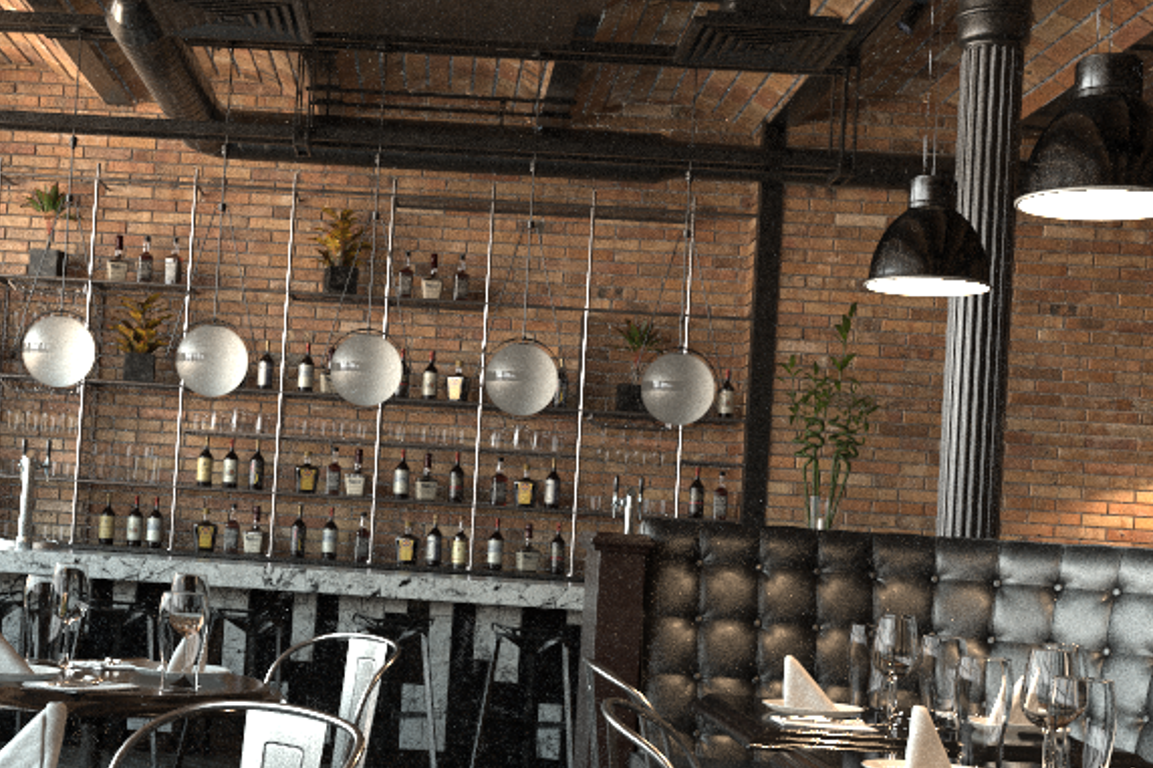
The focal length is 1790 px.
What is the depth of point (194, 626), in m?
3.901
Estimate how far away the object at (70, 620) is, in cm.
414.4
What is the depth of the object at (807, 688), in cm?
421.1
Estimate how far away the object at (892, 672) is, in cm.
400.2
